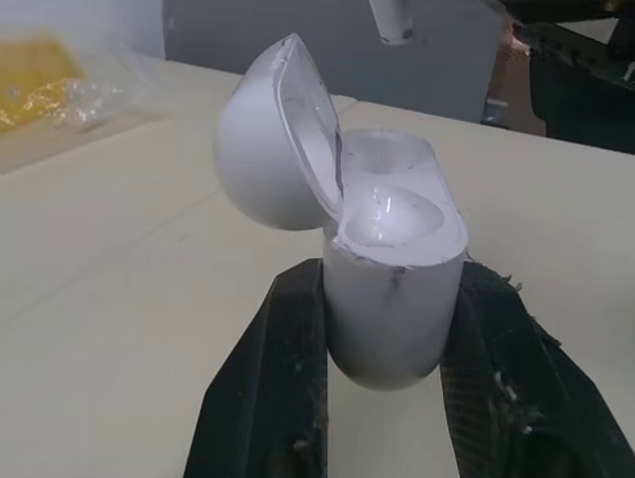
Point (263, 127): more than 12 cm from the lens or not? Nope.
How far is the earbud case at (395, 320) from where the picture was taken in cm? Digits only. 7.1
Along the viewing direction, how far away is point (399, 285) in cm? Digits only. 6.8
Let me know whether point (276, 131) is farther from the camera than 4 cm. Yep.
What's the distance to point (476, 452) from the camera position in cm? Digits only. 6.8
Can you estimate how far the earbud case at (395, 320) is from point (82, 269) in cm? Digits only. 24.3
